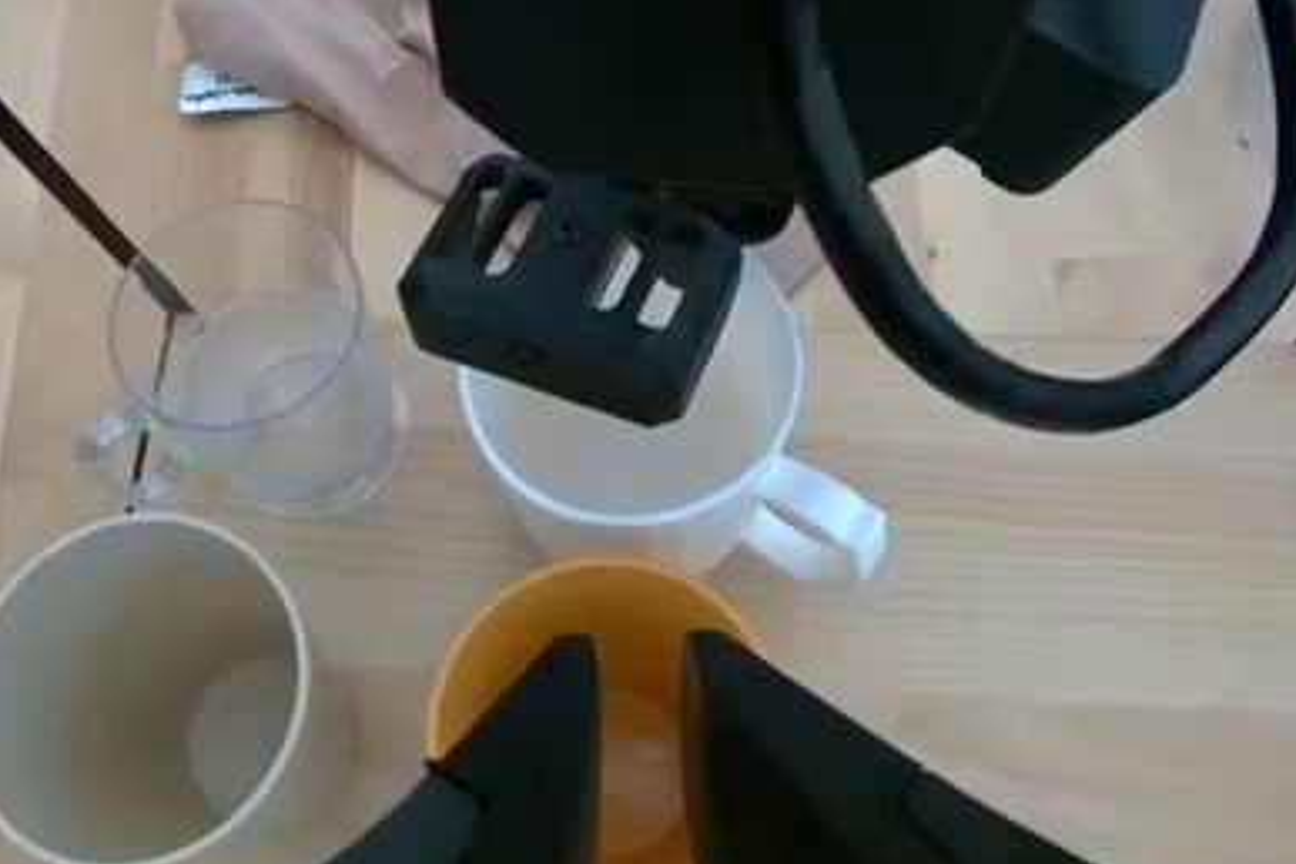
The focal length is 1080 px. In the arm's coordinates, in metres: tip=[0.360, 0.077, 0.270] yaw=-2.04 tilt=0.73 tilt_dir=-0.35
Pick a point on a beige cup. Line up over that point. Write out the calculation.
Beige cup: at (159, 731)
Where the gripper would land: (646, 827)
Error right in the picture ≈ -0.146 m
Error up in the picture ≈ 0.028 m
Picture right, in the arm's axes = (cos(yaw), sin(yaw)) = (cos(-2.04), sin(-2.04)) = (-0.452, -0.892)
Picture up, in the arm's axes = (-sin(yaw), cos(yaw)) = (0.892, -0.452)
Move = error right × picture right + error up × picture up = -0.146 × (-0.452, -0.892) + 0.028 × (0.892, -0.452) = (0.091, 0.118) m
Goal = tip + move = (0.360, 0.077) + (0.091, 0.118) = (0.451, 0.195) m
Length of the move = √(0.091² + 0.118²) = 0.149 m
Already lined up (within 0.02 m)? 0.149 ≥ 0.02, so no
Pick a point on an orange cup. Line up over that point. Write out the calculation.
Orange cup: at (627, 604)
Where the gripper would land: (646, 827)
Error right in the picture ≈ -0.002 m
Error up in the picture ≈ 0.048 m
Picture right, in the arm's axes = (cos(yaw), sin(yaw)) = (cos(-2.04), sin(-2.04)) = (-0.452, -0.892)
Picture up, in the arm's axes = (-sin(yaw), cos(yaw)) = (0.892, -0.452)
Move = error right × picture right + error up × picture up = -0.002 × (-0.452, -0.892) + 0.048 × (0.892, -0.452) = (0.044, -0.020) m
Goal = tip + move = (0.360, 0.077) + (0.044, -0.020) = (0.404, 0.057) m
Length of the move = √(0.044² + (-0.020)²) = 0.048 m
Already lined up (within 0.02 m)? 0.048 ≥ 0.02, so no
